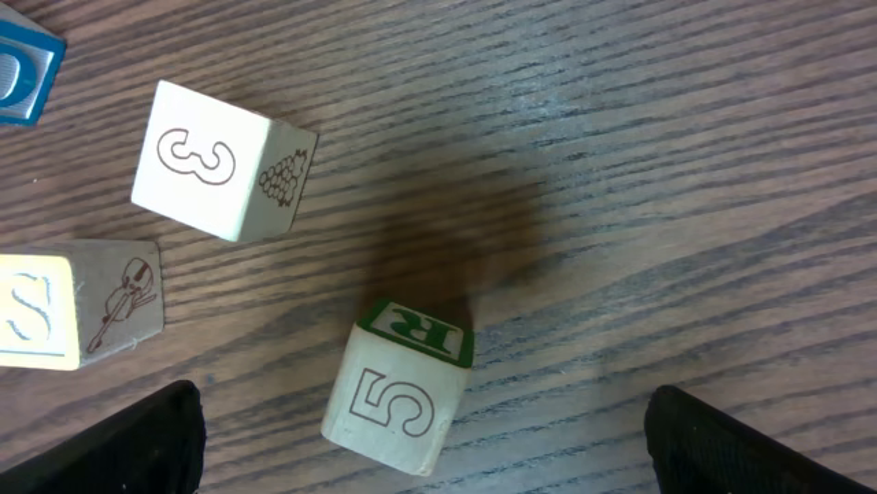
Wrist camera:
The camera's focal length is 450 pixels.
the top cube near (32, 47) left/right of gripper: left
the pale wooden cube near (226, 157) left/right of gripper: left
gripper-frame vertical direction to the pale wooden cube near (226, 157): up
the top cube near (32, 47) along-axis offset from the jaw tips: 6.7 cm
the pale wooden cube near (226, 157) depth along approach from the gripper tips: 2.9 cm
